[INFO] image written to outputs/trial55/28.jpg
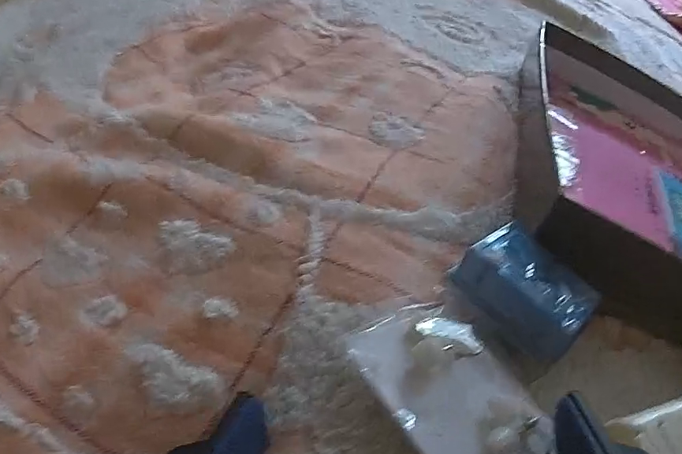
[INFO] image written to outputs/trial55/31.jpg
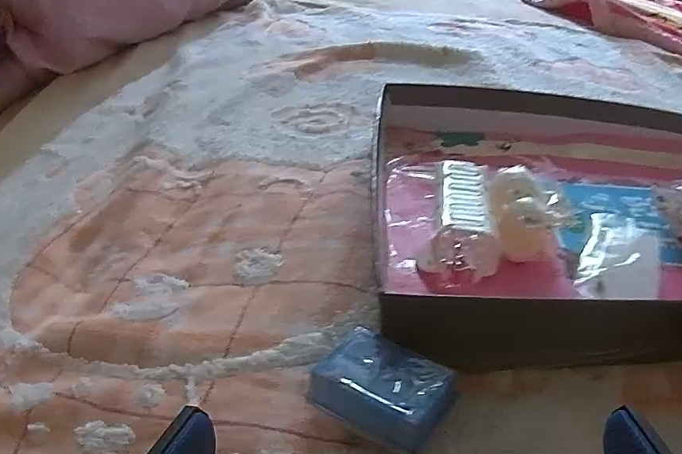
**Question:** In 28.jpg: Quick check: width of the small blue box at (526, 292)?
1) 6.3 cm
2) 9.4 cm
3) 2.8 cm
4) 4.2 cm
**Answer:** 4

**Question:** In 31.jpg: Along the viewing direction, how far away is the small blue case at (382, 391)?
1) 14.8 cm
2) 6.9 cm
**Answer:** 1

